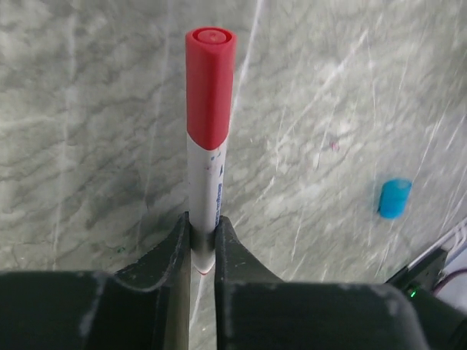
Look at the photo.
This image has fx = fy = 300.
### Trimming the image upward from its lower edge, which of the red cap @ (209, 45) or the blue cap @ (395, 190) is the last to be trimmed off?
The red cap

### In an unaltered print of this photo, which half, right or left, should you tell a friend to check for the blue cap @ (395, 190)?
Right

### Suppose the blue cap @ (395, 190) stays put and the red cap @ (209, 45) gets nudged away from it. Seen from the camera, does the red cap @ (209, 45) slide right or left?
Left

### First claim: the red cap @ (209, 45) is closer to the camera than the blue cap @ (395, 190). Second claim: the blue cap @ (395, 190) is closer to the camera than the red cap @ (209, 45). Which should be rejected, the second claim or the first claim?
The second claim

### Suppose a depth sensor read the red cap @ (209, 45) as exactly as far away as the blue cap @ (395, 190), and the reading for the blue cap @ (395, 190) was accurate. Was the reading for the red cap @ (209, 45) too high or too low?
Too high

